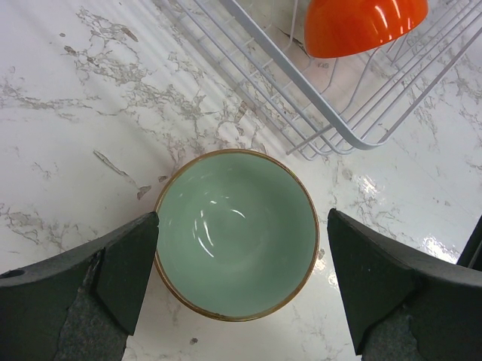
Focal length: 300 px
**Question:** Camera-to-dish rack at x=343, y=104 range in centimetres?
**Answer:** about 34.4 cm

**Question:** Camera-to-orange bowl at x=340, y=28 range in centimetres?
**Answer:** about 25.0 cm

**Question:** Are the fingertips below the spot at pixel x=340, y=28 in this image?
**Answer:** yes

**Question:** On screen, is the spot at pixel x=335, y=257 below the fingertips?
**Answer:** yes

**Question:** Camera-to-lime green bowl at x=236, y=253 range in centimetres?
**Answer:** about 24.2 cm

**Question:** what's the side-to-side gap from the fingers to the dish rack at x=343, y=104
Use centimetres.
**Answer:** right by 11.7 cm

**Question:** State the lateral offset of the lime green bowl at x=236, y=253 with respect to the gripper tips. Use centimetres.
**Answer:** left by 0.5 cm

